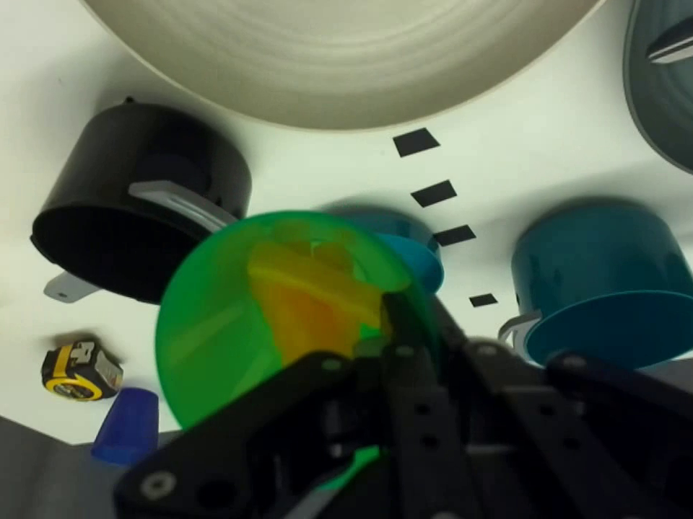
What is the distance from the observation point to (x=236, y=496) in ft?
0.280

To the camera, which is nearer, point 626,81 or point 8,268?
point 626,81

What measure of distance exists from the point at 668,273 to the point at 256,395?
0.317 m

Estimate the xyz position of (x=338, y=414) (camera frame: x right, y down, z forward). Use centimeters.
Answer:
(-0.2, 3.5, 12.0)

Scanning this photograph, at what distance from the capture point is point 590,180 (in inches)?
14.46

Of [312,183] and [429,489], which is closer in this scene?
[429,489]

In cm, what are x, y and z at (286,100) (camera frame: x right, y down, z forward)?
(-3.3, -8.6, 28.5)

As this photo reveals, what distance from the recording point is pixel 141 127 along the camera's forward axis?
0.944ft

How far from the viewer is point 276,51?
27.9 centimetres

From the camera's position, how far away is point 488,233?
415mm

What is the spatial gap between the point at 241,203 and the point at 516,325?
0.200 meters

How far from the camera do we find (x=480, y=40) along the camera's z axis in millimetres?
267

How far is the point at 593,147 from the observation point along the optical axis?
0.344m

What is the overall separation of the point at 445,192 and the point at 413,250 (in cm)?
4.9

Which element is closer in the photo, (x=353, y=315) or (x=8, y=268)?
(x=353, y=315)

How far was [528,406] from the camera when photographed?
0.100 metres

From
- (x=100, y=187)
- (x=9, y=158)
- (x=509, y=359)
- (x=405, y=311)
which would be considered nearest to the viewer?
(x=509, y=359)

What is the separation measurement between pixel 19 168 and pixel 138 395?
367 mm

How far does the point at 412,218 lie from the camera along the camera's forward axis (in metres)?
0.400

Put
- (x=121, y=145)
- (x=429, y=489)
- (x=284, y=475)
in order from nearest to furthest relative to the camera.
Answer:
(x=429, y=489), (x=284, y=475), (x=121, y=145)

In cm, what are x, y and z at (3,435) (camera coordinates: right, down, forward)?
(-86.4, 44.3, 128.0)

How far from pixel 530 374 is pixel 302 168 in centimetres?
26.6

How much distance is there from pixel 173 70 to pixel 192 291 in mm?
140
